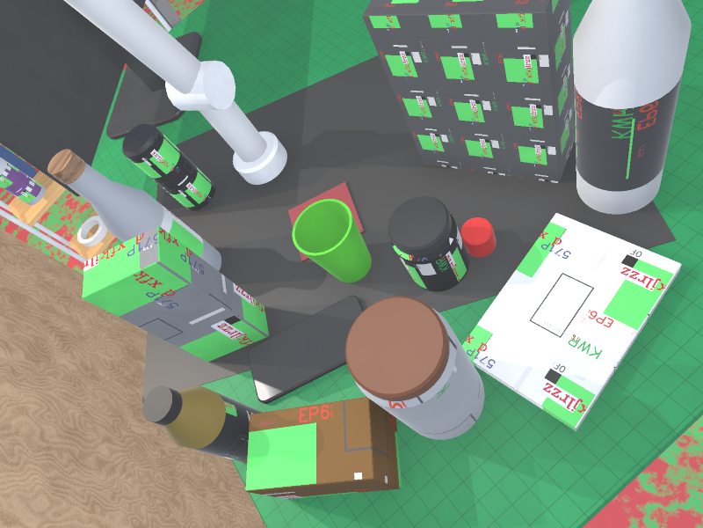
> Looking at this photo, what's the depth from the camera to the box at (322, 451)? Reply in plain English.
Relative to the camera, the box at (322, 451) sits at a depth of 433 mm.
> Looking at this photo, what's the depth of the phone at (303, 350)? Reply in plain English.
Relative to the camera, the phone at (303, 350) sits at a depth of 565 mm.
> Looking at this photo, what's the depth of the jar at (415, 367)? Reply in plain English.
Relative to the camera, the jar at (415, 367) sits at a depth of 357 mm.
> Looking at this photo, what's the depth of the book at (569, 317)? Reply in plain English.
Relative to the camera, the book at (569, 317) sits at a depth of 469 mm.
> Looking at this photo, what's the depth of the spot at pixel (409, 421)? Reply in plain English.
Relative to the camera, the spot at pixel (409, 421) sits at a depth of 408 mm.
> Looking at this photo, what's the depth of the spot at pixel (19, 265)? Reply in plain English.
Relative to the camera, the spot at pixel (19, 265) sits at a depth of 1038 mm.
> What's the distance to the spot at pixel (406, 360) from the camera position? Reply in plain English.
The estimated depth of the spot at pixel (406, 360) from the camera is 362 mm.
